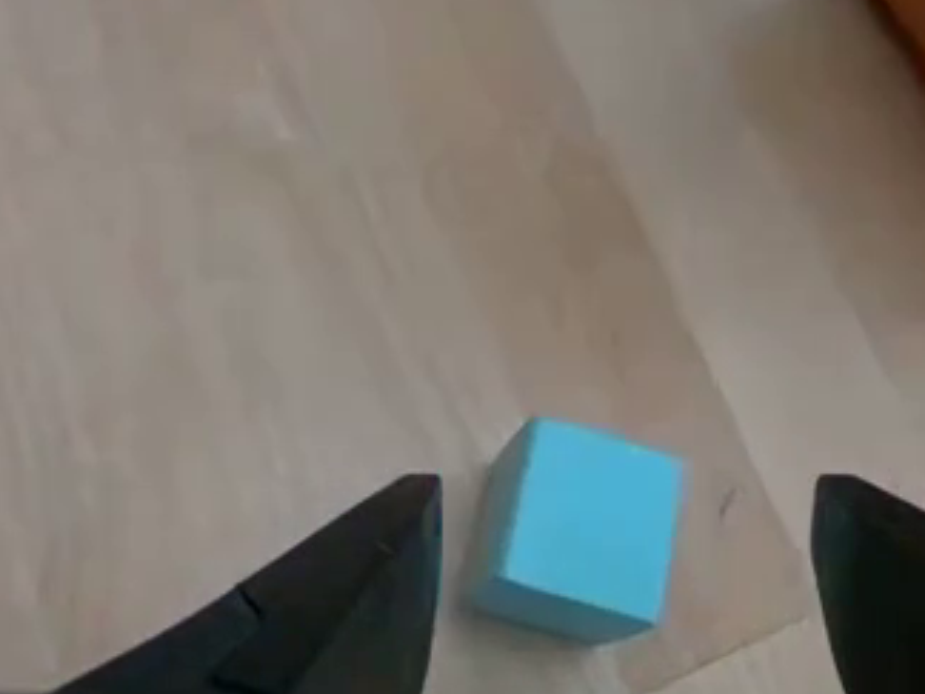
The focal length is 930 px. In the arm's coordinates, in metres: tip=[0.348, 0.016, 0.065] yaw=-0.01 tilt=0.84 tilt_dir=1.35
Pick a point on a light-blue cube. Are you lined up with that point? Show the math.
Light-blue cube: pixel (580, 529)
Going straight down, the gripper lands at: (538, 586)
Error right in the picture ≈ 0.008 m
Error up in the picture ≈ 0.010 m
Picture right, in the arm's axes = (cos(yaw), sin(yaw)) = (cos(-0.01), sin(-0.01)) = (1.000, -0.010)
Picture up, in the arm's axes = (-sin(yaw), cos(yaw)) = (0.010, 1.000)
Move = error right × picture right + error up × picture up = 0.008 × (1.000, -0.010) + 0.010 × (0.010, 1.000) = (0.008, 0.010) m
Goal = tip + move = (0.348, 0.016) + (0.008, 0.010) = (0.356, 0.026) m
Distance to move = √(0.008² + 0.010²) = 0.013 m
Lined up (within 0.02 m)? 0.013 < 0.02, so yes
